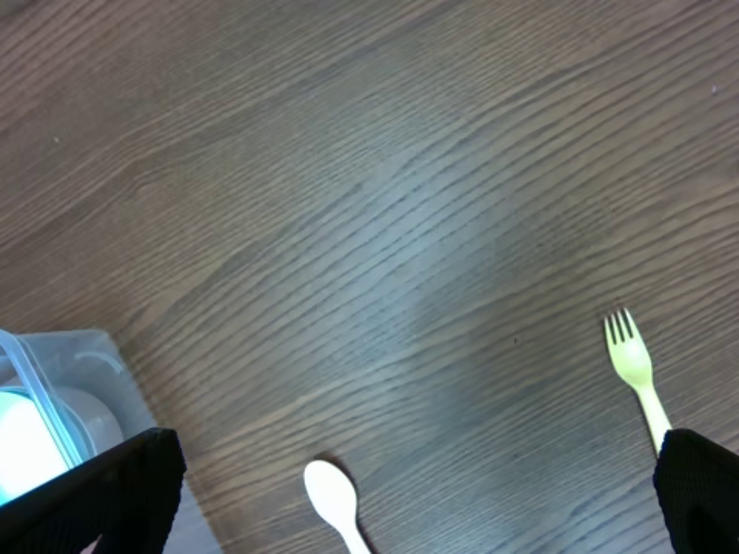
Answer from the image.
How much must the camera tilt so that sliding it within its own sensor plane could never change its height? 10°.
